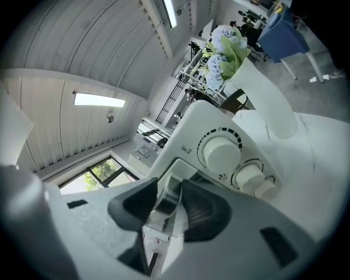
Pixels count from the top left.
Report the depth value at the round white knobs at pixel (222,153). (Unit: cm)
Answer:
7.0 cm
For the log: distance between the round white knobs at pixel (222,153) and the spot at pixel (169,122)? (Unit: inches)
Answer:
231.3 in
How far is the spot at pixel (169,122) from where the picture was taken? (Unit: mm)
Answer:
5807 mm
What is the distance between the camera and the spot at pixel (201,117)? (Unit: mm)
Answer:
80 mm
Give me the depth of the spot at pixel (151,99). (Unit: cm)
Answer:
305.4 cm
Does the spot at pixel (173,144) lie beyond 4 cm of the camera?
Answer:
yes
